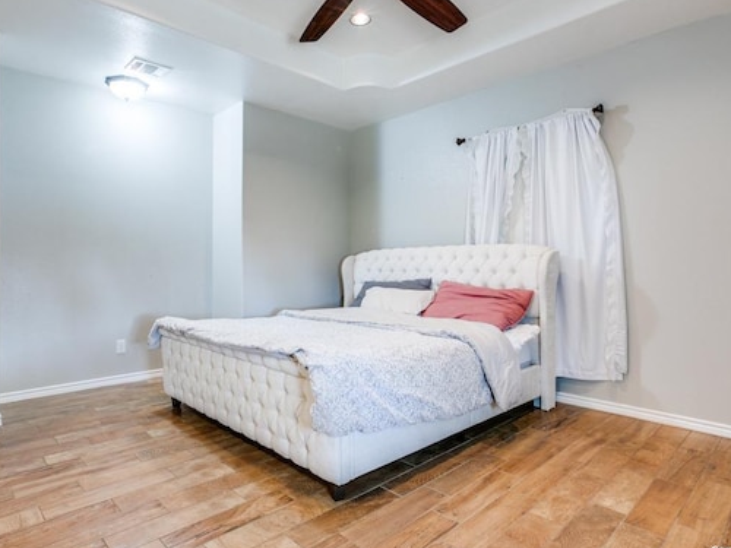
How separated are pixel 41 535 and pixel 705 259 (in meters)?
3.66

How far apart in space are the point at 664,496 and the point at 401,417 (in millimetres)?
1166

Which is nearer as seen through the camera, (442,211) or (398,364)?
(398,364)

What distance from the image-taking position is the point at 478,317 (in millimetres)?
3079

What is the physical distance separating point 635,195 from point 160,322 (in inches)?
132

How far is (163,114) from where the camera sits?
13.5ft

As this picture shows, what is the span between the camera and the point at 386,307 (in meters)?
3.71

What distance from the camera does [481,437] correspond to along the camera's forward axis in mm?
2776

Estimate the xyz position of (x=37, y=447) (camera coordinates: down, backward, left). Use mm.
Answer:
(970, -2457, 1834)

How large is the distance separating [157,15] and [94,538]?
109 inches

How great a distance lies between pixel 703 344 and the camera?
2.94 m

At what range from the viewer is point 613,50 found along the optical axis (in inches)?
127

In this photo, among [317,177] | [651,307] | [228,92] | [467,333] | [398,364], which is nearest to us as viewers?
[398,364]

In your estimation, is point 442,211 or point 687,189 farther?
point 442,211

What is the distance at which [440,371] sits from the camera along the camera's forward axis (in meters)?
2.31

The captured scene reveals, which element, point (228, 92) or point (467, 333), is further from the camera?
point (228, 92)

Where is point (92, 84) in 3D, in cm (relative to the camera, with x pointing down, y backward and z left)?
(-158, -360, 227)

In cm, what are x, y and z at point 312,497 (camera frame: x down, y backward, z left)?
(96, -199, 23)

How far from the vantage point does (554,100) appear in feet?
11.6

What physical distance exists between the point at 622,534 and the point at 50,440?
2889mm

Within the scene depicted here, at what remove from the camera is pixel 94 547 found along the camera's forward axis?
1602 millimetres

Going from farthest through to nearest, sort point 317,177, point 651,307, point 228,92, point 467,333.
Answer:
1. point 317,177
2. point 228,92
3. point 651,307
4. point 467,333

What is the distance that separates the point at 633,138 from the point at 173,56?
3253 mm
